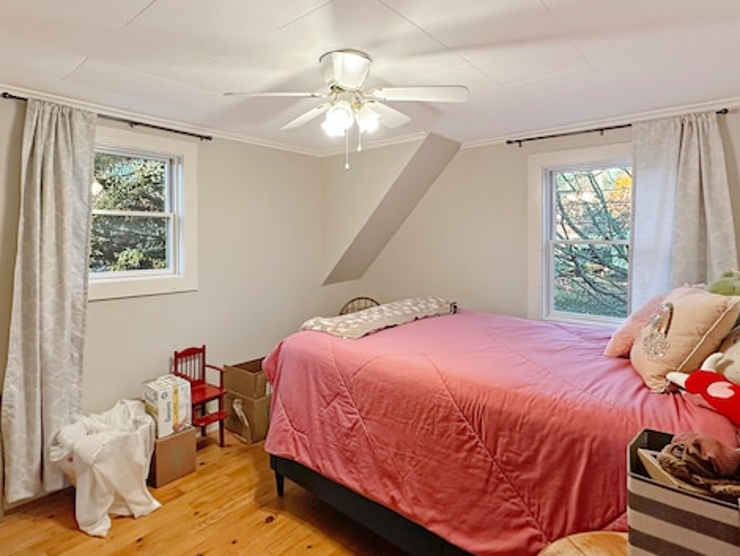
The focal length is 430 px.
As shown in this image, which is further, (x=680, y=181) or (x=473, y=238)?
(x=473, y=238)

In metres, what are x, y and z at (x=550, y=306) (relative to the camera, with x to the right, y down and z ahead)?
(1.42, 0.22, 3.57)

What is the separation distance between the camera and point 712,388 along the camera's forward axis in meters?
1.44

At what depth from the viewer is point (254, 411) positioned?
10.2 ft

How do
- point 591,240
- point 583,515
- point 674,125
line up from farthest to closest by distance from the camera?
point 591,240 → point 674,125 → point 583,515

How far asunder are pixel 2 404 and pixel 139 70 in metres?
1.90

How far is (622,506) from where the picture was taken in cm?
133

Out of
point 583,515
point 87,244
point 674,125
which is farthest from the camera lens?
point 674,125

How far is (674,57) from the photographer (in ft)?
6.94

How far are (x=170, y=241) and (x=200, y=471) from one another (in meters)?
1.62

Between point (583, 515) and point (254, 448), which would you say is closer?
point (583, 515)

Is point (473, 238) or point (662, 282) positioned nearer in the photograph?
point (662, 282)

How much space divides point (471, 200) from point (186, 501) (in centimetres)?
308

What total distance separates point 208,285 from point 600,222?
119 inches

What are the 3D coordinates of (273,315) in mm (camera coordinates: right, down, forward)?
(-890, 339, 3810)

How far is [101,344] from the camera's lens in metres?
2.62

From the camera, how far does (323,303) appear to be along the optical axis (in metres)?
4.33

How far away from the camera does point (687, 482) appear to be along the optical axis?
31.1 inches

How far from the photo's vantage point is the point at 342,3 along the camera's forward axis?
154cm

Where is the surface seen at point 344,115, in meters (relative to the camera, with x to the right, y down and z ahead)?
(-0.13, -0.76, 2.01)

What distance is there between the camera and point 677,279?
2.81 metres

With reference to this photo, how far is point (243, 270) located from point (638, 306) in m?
2.88

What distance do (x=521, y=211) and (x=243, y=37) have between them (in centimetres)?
254
